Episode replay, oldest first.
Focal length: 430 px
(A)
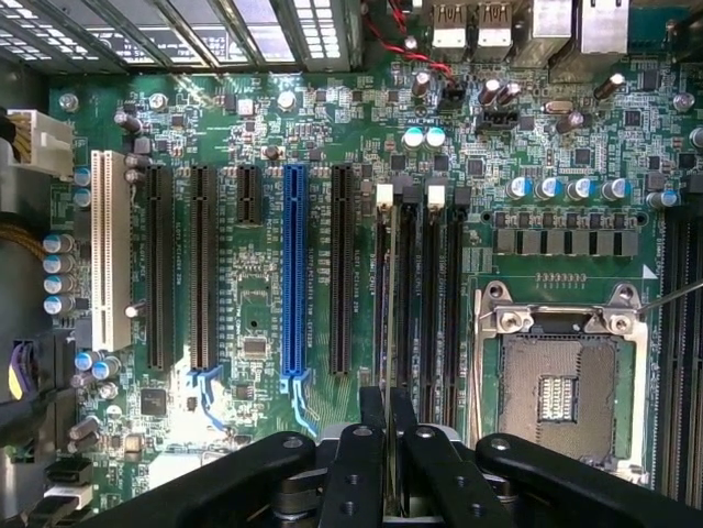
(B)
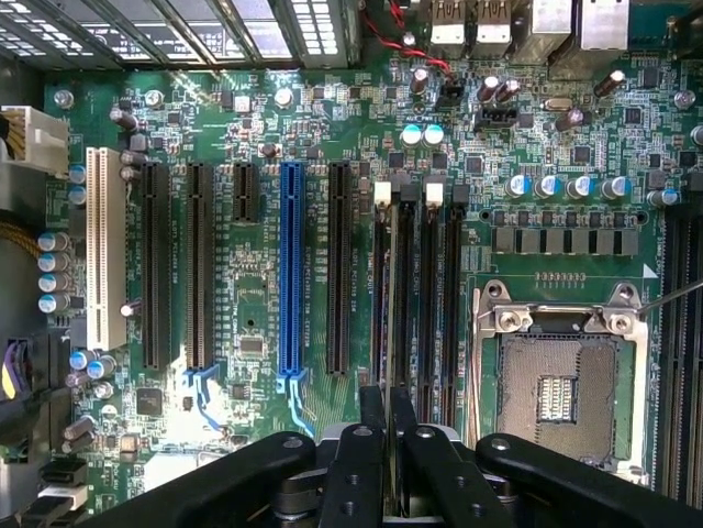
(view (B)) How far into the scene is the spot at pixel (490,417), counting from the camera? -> 18.9 cm
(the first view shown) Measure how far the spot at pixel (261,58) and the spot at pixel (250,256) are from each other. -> 8.4 cm
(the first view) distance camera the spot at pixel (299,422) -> 19.6 cm
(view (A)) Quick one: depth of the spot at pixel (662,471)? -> 18.7 cm
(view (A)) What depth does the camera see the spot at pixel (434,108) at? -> 18.8 cm
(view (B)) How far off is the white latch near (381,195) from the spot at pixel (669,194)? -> 12.0 cm
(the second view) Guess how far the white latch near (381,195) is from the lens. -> 17.1 cm
